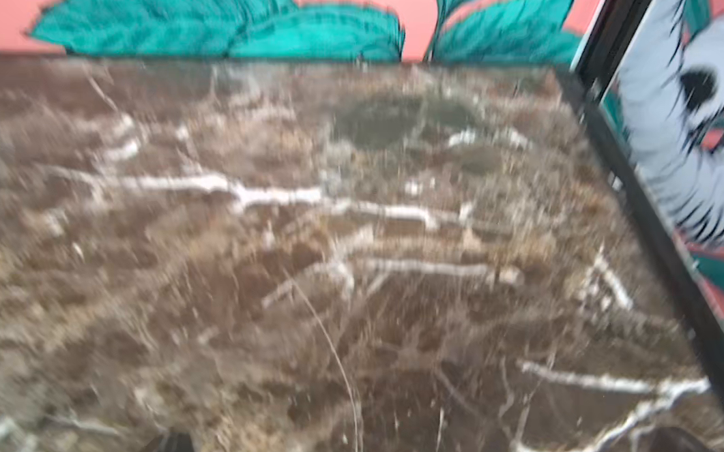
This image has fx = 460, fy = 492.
Q1. Compute the norm of the vector from the surface at (108, 253) to the surface at (334, 202).
A1. 5.6 in

Q2. camera distance: the surface at (145, 416) less than the surface at (241, 199)?
A2. Yes

Q3. Distance, the surface at (88, 354) to the surface at (241, 199)?
A3. 4.7 in

Q4. camera distance: the surface at (108, 253) less than the surface at (346, 133)?
A4. Yes

Q5. When you look at this photo, can you tell me which of the two, the surface at (603, 114) or the surface at (88, 354), is positioned farther away from the camera that took it?
A5. The surface at (603, 114)

